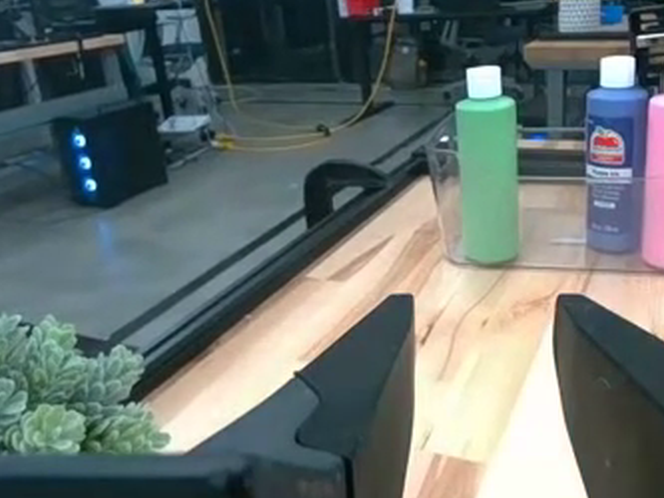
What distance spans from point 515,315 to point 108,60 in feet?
12.961

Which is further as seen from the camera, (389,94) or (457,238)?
(389,94)

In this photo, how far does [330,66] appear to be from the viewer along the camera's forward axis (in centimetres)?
536.1

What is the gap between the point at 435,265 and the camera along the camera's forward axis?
562 millimetres

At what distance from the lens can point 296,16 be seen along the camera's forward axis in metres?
5.300

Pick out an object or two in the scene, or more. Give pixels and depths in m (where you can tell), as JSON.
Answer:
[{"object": "bottles", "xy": [611, 156], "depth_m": 0.503}, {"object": "clear bin", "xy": [579, 226]}]

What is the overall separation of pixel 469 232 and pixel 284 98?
16.642 ft

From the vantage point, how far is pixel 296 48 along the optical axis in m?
5.393

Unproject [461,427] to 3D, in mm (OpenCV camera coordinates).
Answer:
(74, 101, 364)

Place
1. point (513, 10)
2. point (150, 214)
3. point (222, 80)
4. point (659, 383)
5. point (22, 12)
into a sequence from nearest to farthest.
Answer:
point (659, 383)
point (150, 214)
point (22, 12)
point (513, 10)
point (222, 80)

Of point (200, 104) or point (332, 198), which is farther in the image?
point (200, 104)

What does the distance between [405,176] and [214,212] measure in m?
2.754

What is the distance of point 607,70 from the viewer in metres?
0.495

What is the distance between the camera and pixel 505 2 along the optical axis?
176.94 inches

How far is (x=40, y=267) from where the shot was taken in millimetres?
2995

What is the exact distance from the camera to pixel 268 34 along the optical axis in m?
5.416

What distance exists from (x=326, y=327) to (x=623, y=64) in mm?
316

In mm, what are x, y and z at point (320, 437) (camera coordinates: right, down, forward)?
(-1, 18, 62)
